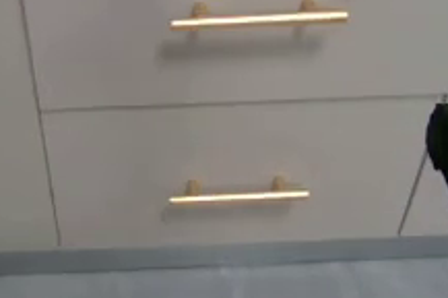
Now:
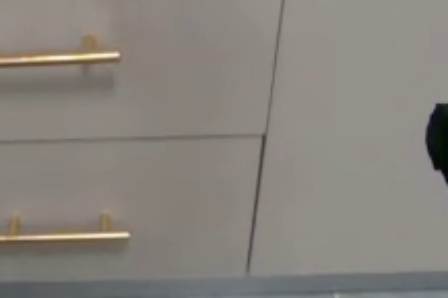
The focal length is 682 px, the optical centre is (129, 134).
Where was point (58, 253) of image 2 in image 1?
[223, 217]
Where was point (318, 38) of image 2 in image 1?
out of view
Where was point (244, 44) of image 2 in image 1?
out of view
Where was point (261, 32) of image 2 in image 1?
out of view
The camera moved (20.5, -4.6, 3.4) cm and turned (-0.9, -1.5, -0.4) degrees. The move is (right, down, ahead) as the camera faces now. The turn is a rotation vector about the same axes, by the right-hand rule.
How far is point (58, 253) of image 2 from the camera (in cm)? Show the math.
Match in image 1: (223, 217)
Lens distortion: small
Without the rotation = (223, 217) rotated by (0.9, 1.5, 0.4) degrees = (241, 207)
Shift in x = 241 - 58 = 183 px
Pixels from centre = 241 - 129 = 112 px
Depth = (focal length * move right - pixels from centre * move ahead) / shift = (682 * 20.5 - 112 * 3.4) / 183 = (13981 - 380.8) / 183 = 13600.2 / 183 = 74.3 cm
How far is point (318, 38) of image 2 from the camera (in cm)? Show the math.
Match in image 1: out of view, so can't triangulate
Depth by eye: about 55.4 cm
